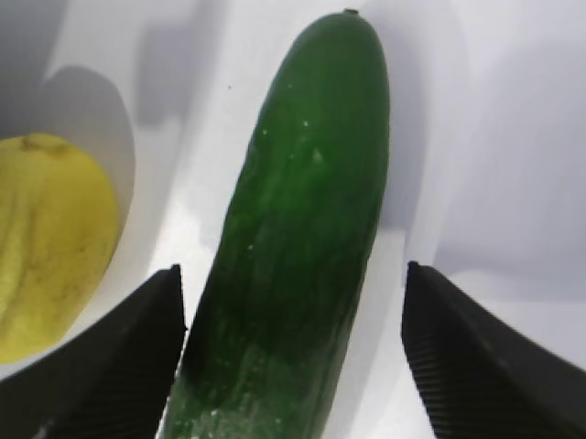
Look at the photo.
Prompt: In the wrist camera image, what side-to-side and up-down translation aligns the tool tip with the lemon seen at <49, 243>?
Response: 6.3 centimeters left and 1.4 centimeters up should do it.

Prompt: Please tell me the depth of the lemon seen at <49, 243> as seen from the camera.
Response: Approximately 11.9 centimeters.

